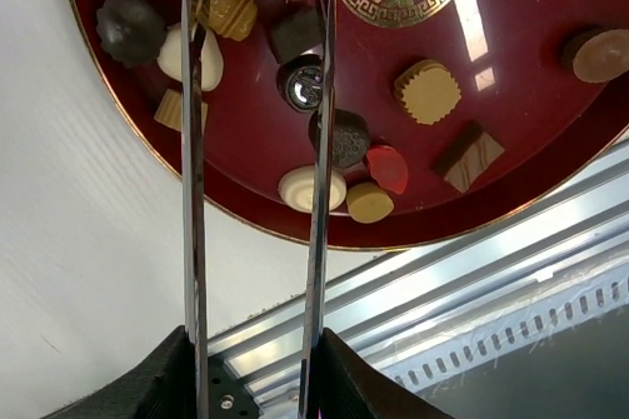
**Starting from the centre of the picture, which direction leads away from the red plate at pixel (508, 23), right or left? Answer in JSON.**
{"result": "left"}

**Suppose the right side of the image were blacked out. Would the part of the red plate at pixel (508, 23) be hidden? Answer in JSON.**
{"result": "yes"}

